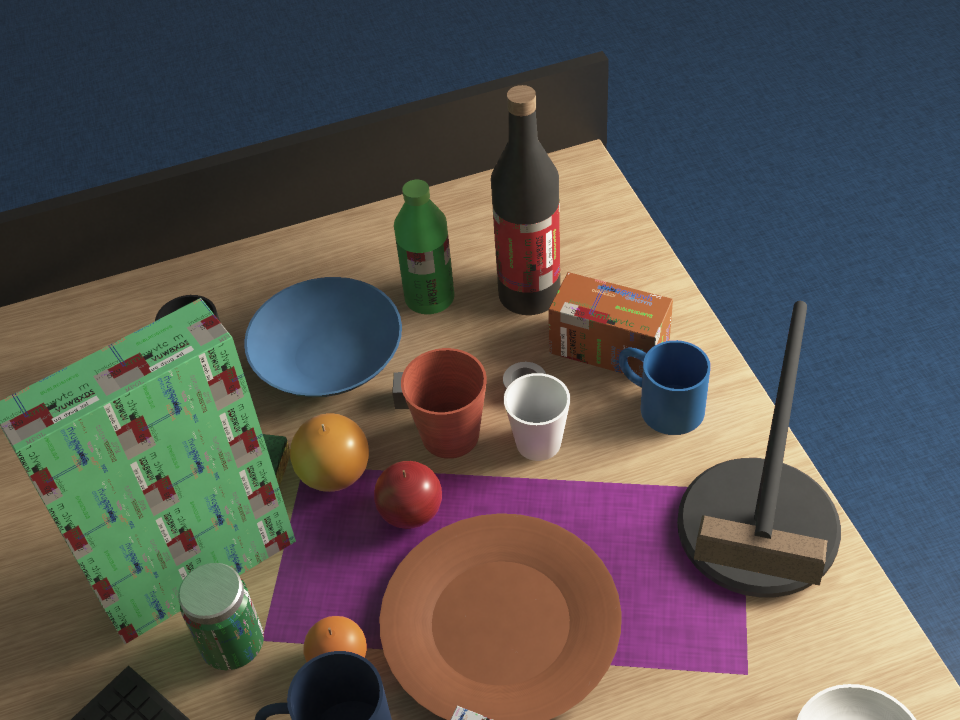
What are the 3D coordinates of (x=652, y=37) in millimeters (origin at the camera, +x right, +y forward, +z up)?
(457, 3378, 855)

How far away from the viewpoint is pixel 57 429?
1040 millimetres

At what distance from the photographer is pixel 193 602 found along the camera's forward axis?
1.182m

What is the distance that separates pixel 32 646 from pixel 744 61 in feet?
8.324

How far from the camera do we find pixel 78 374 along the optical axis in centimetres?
107.7

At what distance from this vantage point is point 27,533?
1371mm

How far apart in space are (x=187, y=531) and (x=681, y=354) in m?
0.561

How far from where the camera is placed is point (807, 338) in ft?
8.769

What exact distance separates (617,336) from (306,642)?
18.92 inches

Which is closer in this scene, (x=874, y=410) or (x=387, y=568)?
(x=387, y=568)

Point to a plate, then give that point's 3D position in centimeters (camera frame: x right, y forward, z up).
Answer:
[500, 619], at (2.0, 126.6, -25.8)

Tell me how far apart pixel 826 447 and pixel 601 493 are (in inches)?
49.41

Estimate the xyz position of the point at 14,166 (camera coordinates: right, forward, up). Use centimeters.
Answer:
(-116.4, 318.6, 48.4)

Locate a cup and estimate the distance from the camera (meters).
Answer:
(446,392), 1.418 meters

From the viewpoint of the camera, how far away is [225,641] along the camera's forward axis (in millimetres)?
1204

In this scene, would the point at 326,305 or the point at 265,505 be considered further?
the point at 326,305

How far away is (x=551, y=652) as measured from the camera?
124.0 centimetres

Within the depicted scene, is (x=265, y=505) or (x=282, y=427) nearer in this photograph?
(x=265, y=505)

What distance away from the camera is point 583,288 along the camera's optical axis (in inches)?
57.14
